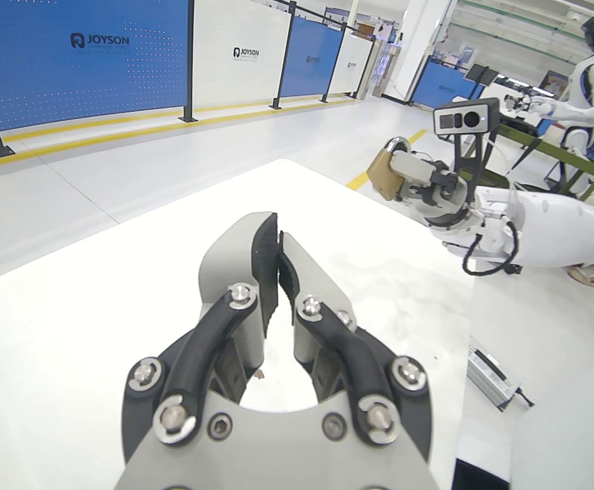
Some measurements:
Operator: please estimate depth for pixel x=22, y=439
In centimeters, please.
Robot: Approximately 21.9 cm.
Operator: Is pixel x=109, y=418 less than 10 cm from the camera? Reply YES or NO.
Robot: NO.
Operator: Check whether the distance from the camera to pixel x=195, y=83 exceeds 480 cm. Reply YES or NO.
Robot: NO.
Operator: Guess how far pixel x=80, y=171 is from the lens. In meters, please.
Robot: Approximately 1.466 m.
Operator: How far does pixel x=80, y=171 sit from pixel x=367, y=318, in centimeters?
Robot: Approximately 180.6 cm.
